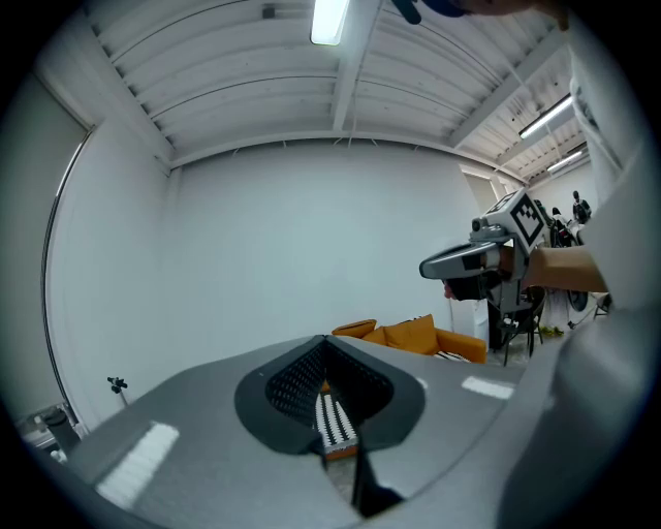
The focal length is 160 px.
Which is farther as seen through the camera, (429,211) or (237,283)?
(429,211)

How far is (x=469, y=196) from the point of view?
1.865 m

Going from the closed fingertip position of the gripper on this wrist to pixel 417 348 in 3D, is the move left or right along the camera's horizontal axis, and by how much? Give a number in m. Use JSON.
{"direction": "right", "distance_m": 0.728}

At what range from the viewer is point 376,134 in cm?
153.8

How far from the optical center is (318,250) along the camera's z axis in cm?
141.1

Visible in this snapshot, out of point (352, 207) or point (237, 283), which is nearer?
point (237, 283)

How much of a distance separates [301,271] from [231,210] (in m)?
0.931

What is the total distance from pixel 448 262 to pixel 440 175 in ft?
8.401

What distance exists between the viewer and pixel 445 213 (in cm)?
170.9

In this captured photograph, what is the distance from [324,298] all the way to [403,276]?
817mm

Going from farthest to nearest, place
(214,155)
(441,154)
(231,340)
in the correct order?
(441,154) > (214,155) > (231,340)

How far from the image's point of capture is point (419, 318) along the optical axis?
1244 mm

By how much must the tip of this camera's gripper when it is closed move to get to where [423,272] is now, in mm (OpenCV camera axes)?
(121, -41, 84)

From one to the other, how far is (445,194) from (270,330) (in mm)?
2673

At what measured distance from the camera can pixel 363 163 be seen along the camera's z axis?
164.4cm

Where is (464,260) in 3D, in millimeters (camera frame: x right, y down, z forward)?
(170, -3, 161)

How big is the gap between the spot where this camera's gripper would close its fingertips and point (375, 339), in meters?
1.212

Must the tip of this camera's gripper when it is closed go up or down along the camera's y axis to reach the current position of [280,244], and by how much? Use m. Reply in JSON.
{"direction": "up", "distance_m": 0.225}

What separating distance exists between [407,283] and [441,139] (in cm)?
240.0

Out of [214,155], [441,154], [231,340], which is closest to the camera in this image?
[231,340]

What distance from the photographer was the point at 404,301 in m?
1.445

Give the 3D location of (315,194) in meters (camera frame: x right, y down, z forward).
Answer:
(-0.143, -0.694, 1.495)

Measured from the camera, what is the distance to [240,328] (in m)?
1.202

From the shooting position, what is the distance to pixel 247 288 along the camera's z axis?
126.7 cm

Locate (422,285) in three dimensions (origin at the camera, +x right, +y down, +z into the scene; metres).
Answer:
(0.990, 0.239, 1.501)

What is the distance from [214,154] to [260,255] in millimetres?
1496
